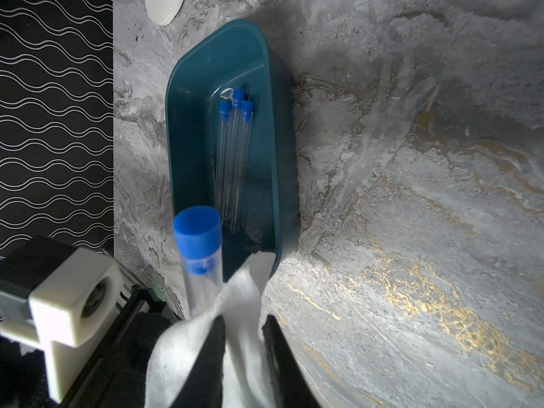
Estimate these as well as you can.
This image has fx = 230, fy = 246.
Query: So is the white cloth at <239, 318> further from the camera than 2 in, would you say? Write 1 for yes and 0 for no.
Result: 1
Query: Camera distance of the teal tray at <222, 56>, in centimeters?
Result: 25.6 cm
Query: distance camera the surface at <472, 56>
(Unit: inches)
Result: 7.0 in
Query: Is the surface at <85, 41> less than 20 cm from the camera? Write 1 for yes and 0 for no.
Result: 0
